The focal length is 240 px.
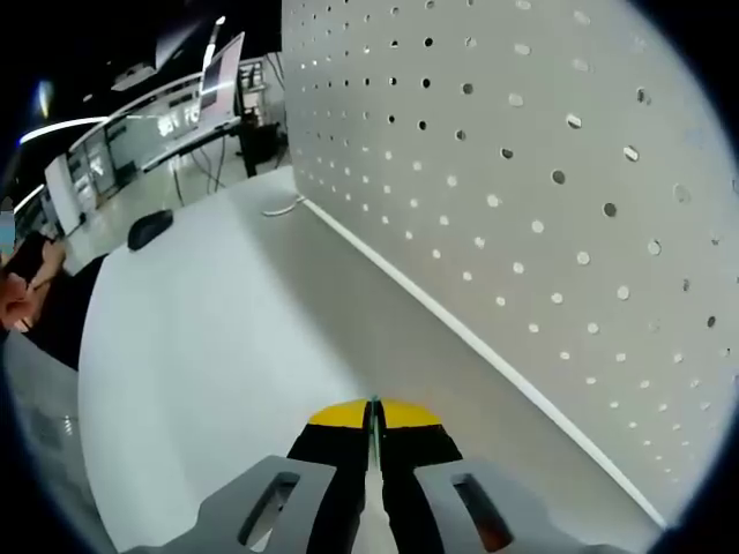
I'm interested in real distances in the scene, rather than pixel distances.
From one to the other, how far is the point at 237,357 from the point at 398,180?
0.549ft

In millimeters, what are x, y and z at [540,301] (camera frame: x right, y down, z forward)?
(86, 8, 104)

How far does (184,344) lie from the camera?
15.3 cm

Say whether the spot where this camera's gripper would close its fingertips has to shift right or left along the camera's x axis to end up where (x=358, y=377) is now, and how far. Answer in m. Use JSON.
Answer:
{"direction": "left", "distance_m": 0.021}

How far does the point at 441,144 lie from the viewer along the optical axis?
0.110 meters

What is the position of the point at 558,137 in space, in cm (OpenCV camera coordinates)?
(7.2, -5.8, 6.2)

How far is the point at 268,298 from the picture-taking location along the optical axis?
19.1 centimetres

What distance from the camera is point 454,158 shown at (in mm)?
109

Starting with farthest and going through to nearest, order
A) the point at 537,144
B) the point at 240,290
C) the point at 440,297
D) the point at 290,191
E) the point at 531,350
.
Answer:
the point at 290,191
the point at 240,290
the point at 440,297
the point at 531,350
the point at 537,144

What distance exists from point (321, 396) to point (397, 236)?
0.124 metres

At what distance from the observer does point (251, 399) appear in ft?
0.432

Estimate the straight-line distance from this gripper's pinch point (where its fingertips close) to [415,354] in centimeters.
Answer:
3.7

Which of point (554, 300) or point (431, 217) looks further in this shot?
point (431, 217)

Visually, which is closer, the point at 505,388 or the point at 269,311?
the point at 505,388

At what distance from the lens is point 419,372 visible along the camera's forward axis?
0.150 m

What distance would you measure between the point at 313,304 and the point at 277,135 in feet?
13.695

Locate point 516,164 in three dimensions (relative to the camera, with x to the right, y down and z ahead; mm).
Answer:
(63, -53, 84)

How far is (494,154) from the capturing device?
9.0 cm

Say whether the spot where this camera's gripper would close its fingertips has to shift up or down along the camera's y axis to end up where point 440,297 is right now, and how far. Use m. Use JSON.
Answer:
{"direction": "up", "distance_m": 0.047}

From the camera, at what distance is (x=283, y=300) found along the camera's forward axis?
0.623ft

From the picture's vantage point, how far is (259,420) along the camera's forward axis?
123 mm

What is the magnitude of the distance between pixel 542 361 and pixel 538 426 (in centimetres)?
4.9

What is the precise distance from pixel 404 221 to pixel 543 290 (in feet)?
0.334

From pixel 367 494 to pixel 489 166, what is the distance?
0.179 m

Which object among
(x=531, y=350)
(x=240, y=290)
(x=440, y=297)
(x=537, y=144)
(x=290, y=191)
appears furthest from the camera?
(x=290, y=191)

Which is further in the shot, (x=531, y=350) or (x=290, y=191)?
(x=290, y=191)

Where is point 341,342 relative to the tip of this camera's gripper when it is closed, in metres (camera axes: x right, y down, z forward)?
(-0.034, -0.016, 0.038)
